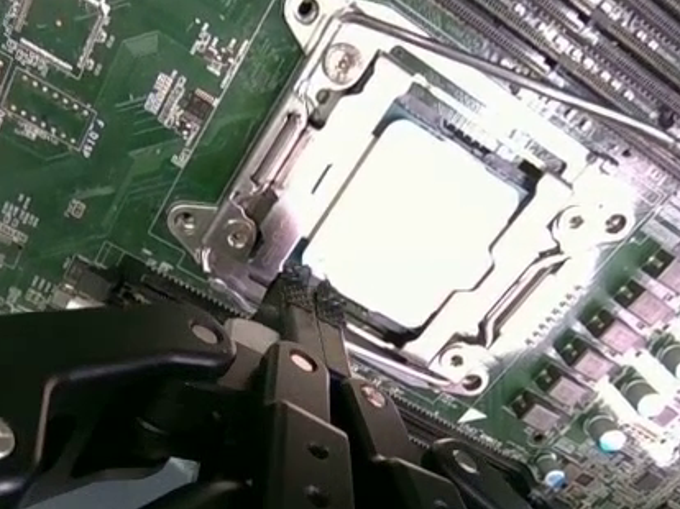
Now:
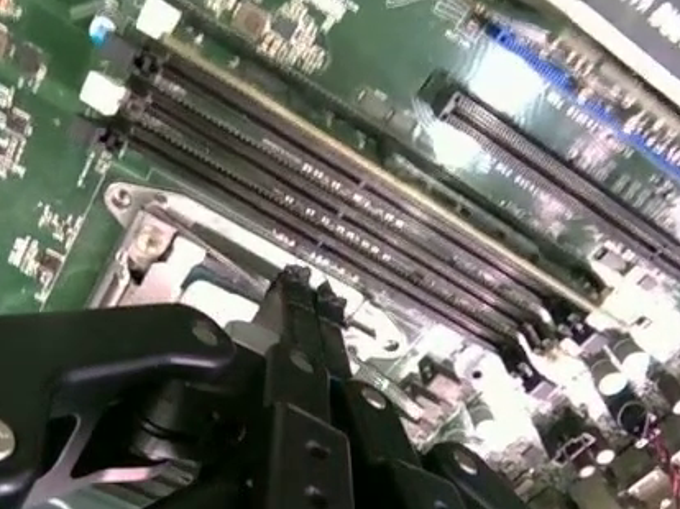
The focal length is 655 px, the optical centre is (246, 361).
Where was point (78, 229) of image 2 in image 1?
[241, 58]
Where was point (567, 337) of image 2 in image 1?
out of view
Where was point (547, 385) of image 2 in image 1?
out of view
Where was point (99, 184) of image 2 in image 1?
out of view
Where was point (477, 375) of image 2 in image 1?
out of view
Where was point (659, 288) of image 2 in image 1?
out of view
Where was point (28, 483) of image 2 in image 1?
on the gripper
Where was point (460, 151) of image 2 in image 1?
out of view
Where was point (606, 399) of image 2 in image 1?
out of view
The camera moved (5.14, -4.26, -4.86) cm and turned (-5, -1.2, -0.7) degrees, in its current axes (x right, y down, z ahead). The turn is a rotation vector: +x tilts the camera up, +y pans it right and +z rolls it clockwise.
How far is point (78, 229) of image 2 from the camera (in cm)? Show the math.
In image 1: (241, 58)
Lens distortion: small
Without the rotation = (241, 58) rotated by (5, 1.2, 0.7) degrees = (259, -15)
Shift in y = -15 − 229 = -244 px
Pixels from centre = -15 − 361 = -376 px
Depth = (focal length × move down − pixels from centre × move ahead) / shift = (655 × (-4.26) − (-376) × (-4.86)) / (-244) = (-2790.3 − 1827.36) / (-244) = -4617.66 / (-244) = 18.9 cm
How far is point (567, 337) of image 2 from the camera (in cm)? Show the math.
In image 1: out of view, so can't triangulate
Estimated depth ≈ 19.0 cm
